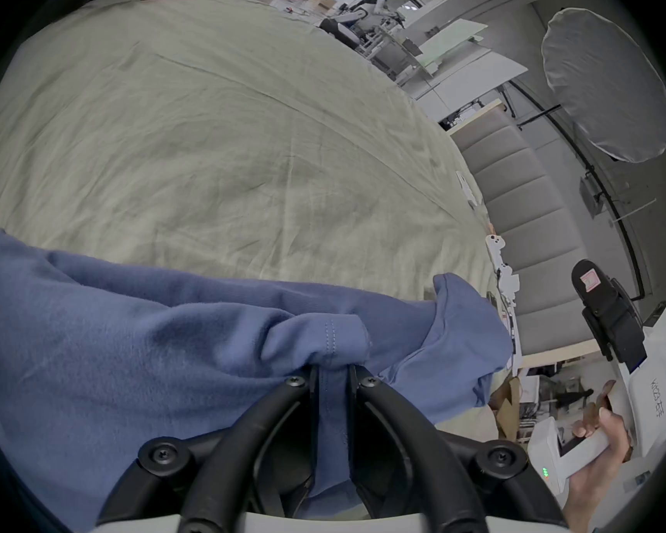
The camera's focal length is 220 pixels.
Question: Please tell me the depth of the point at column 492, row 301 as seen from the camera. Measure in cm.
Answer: Around 41.5 cm.

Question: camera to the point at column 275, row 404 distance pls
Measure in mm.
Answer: Around 69 mm.

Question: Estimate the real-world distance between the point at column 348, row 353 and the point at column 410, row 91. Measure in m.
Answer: Around 4.296 m.

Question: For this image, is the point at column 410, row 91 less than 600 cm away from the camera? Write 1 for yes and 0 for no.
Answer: 1

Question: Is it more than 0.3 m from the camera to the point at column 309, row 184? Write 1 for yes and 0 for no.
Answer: 0

